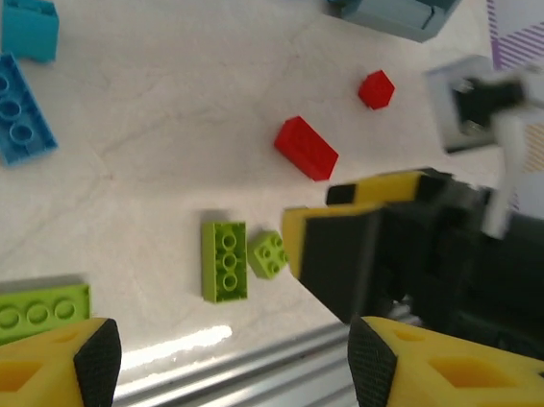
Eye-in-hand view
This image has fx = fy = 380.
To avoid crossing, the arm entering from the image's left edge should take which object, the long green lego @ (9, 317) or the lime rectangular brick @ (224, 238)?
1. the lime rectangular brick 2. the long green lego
2. the long green lego
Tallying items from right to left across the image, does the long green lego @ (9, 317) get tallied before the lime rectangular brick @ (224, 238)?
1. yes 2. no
2. no
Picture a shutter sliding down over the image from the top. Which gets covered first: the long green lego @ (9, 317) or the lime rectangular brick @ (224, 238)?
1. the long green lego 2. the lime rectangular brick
2. the lime rectangular brick
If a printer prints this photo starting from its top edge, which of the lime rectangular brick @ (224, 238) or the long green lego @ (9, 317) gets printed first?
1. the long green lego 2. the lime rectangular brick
2. the lime rectangular brick
